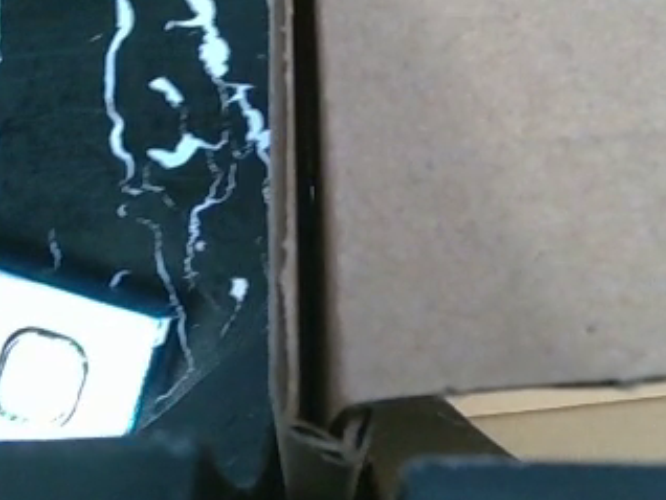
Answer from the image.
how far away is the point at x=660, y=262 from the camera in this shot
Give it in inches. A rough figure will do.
3

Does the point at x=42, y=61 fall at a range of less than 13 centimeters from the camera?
no

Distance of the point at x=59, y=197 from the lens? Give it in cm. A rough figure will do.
26

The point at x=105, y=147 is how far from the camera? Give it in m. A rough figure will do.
0.26

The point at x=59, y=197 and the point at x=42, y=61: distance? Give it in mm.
44

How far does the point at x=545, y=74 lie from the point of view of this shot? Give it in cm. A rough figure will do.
8

